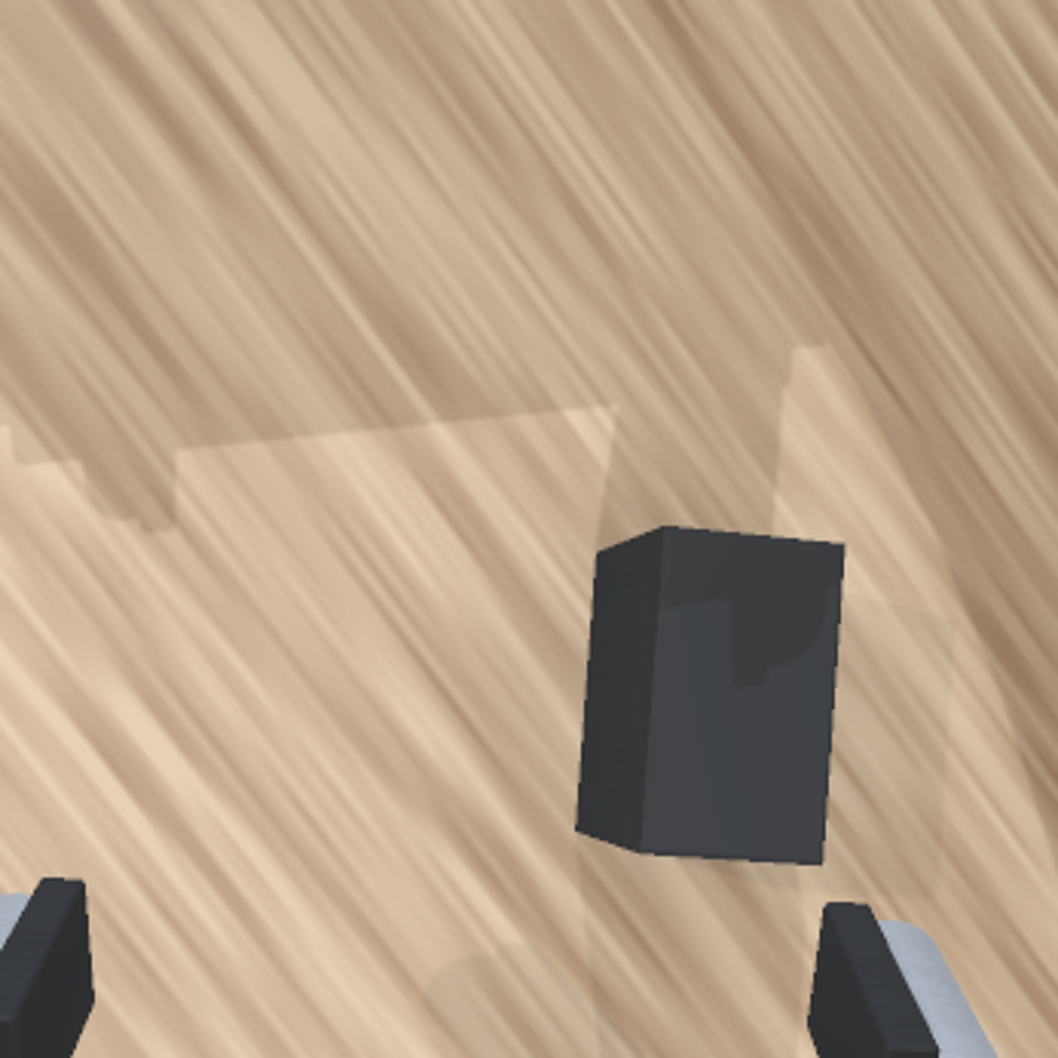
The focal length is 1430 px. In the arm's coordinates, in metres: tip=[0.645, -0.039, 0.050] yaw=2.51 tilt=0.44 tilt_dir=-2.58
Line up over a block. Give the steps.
Block: at (710, 695)
Going straight down, the gripper lands at: (374, 873)
Offset right in the image: about 0.045 m
Offset up in the image: about 0.032 m
Image right, in the arm's axes = (cos(yaw), sin(yaw)) = (cos(2.51), sin(2.51)) = (-0.807, 0.590)
Image up, in the arm's axes = (-sin(yaw), cos(yaw)) = (-0.590, -0.807)
Move = offset right * image right + offset up * image up = 0.045 * (-0.807, 0.590) + 0.032 * (-0.590, -0.807) = (-0.055, 0.001) m
Target = tip + move = (0.645, -0.039) + (-0.055, 0.001) = (0.590, -0.038) m
Length of the move = sqrt((-0.055)^2 + 0.001^2) = 0.055 m
Already lined up (within 0.02 m)? 0.055 >= 0.02, so no
